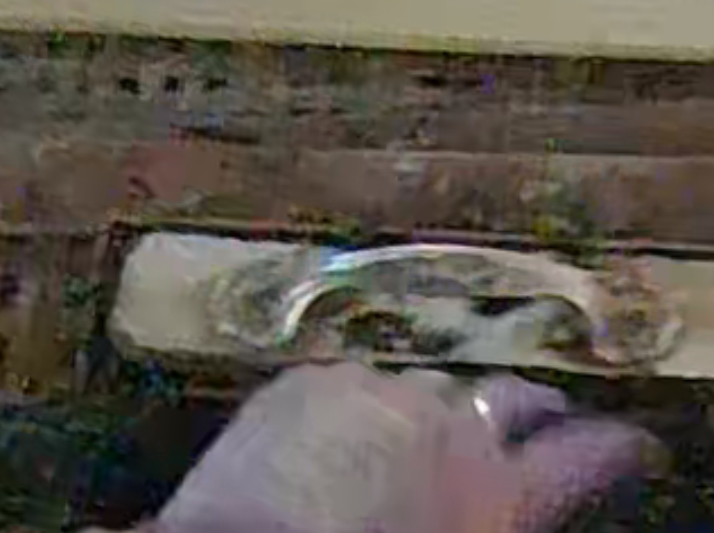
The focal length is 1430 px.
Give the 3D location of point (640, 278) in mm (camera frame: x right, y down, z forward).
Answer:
(92, 4, 472)

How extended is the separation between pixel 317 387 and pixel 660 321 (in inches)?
5.19

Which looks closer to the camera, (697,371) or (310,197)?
(697,371)

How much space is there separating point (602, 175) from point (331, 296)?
119 millimetres

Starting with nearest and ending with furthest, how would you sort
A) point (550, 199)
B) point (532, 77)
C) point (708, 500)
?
point (708, 500) < point (550, 199) < point (532, 77)

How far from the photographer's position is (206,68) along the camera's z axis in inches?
23.96

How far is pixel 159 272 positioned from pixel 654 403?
16.4cm

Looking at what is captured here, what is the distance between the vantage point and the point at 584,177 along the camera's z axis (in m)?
0.514

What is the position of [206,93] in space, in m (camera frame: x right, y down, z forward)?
(-0.062, -0.072, 0.591)

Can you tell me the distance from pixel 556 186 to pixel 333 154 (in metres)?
0.087

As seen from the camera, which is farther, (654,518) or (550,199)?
(550,199)

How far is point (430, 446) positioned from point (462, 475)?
1.1 cm

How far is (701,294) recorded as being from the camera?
0.472 metres

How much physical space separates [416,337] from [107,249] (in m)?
0.109

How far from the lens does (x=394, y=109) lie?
0.576 metres

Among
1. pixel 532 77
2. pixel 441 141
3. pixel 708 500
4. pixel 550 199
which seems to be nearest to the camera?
pixel 708 500

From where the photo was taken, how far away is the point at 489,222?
0.486m

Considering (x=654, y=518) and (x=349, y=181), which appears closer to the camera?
(x=654, y=518)

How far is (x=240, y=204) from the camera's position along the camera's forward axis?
1.637 feet

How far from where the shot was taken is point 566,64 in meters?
0.622

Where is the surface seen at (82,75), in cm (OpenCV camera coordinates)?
(-11.8, -8.2, 60.7)

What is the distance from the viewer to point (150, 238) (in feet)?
1.562

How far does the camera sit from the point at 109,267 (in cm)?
47.3
